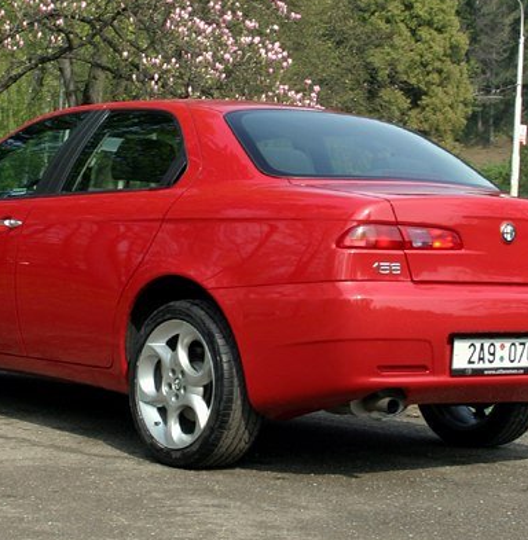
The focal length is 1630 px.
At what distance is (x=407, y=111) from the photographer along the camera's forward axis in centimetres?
6752

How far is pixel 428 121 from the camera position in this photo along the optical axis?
67.6 meters

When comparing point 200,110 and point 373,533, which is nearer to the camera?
point 373,533

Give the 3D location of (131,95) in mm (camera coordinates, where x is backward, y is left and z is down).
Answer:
(-32878, 2687, -3538)

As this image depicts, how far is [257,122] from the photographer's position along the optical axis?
293 inches

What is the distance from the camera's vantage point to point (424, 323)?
21.4 ft

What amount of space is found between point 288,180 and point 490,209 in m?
0.85

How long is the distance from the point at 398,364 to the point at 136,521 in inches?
50.6

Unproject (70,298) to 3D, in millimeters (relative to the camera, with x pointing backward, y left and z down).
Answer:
(-7678, 913, 137)

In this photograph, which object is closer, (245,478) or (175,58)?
(245,478)

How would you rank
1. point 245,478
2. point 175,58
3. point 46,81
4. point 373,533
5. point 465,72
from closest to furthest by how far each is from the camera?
1. point 373,533
2. point 245,478
3. point 175,58
4. point 46,81
5. point 465,72

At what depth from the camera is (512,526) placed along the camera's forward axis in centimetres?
596

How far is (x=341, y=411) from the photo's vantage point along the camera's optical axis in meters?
6.90

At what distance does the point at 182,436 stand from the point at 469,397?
1235mm

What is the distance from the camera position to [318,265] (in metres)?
6.46

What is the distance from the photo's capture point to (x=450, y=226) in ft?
21.8

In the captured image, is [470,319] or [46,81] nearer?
[470,319]

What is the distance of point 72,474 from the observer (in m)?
6.80

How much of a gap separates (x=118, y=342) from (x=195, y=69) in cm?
2207

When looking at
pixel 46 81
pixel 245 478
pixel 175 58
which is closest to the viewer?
pixel 245 478

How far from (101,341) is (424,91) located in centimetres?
6187

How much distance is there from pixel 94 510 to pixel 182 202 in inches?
65.8

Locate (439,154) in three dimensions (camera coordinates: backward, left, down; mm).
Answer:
(-7762, -830, -548)
